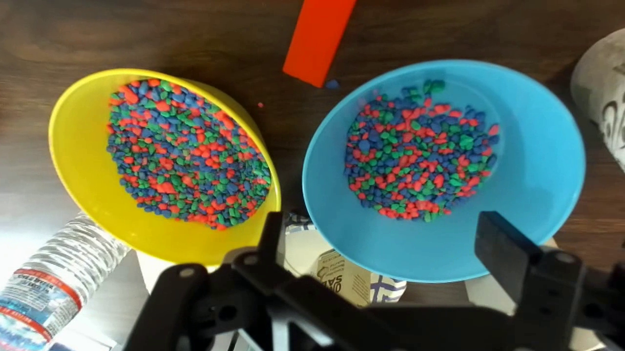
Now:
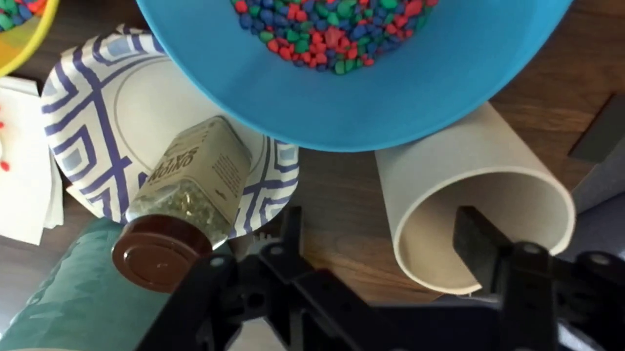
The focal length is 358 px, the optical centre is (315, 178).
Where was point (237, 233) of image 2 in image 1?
hidden
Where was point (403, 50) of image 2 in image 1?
[470, 205]
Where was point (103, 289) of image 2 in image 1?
out of view
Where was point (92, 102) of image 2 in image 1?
hidden
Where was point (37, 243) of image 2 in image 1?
hidden
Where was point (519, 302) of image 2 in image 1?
on the gripper
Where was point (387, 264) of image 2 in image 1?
hidden
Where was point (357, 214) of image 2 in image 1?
[451, 294]
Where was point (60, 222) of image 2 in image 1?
hidden
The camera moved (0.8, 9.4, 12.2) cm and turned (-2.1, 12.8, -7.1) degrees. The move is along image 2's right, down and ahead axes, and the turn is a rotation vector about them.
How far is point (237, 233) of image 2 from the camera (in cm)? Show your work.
Same point in image 1: hidden, so can't triangulate
Depth by eye ≈ 26.2 cm
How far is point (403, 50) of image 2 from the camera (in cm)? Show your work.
Same point in image 1: (470, 205)
Lens distortion: small
With the camera's turn undone = (470, 205) rotated by (2.1, -12.8, 7.1) degrees = (379, 203)
Shift in y = 203 − 50 = 153 px
Pixels from centre = 203 − 178 = 25 px
Depth = (focal length × move down − pixels from centre × move ahead) ÷ shift = (358 × 9.4 − 25 × 12.2) ÷ 153 = (3365.2 − 305) ÷ 153 = 3060.2 ÷ 153 = 20.0 cm
